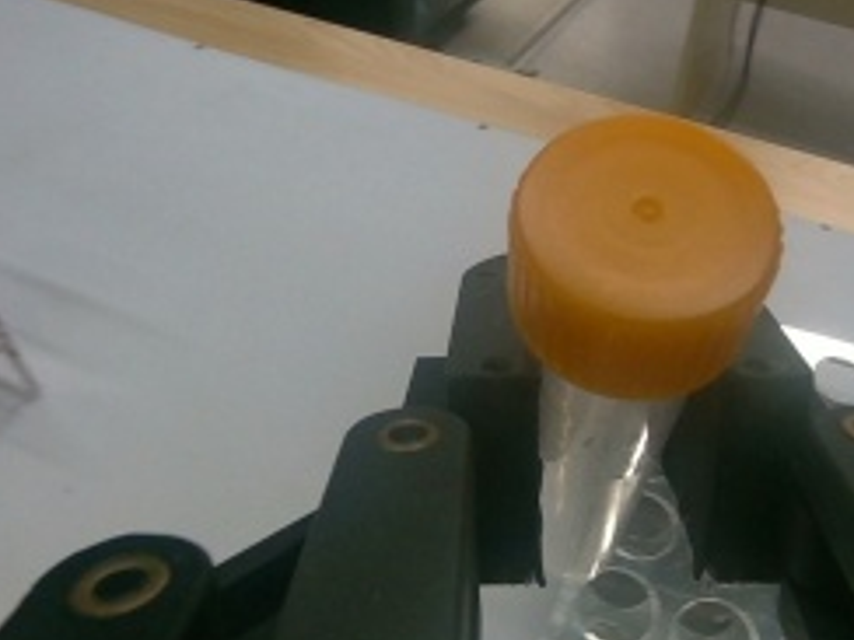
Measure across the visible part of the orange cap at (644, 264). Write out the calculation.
Physical size: about 2.5 cm
Edge pixels: (644, 117), (644, 396)
Size in pixels = 396 - 117 = 279 px
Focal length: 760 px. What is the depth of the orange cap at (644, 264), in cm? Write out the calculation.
Depth = focal length * physical size / size in pixels = 760 * 2.5 / 279 = 6.8 cm
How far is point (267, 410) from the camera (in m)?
0.297
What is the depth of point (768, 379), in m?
0.080
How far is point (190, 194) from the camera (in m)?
0.384
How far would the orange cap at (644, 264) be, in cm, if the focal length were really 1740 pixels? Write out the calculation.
Depth = focal length * physical size / size in pixels = 1740 * 2.5 / 279 = 15.6 cm
